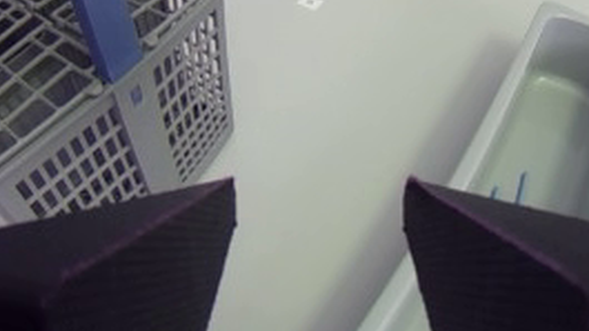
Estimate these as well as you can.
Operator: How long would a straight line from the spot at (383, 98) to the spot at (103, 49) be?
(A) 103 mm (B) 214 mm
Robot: (B) 214 mm
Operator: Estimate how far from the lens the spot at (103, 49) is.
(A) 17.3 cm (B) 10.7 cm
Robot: (A) 17.3 cm
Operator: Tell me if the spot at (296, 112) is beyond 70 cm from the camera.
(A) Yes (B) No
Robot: (B) No
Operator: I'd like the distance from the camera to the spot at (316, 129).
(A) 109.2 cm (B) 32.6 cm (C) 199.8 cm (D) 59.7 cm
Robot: (B) 32.6 cm
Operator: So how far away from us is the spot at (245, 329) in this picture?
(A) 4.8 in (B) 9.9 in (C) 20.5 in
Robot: (B) 9.9 in
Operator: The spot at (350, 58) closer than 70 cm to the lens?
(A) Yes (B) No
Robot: (A) Yes
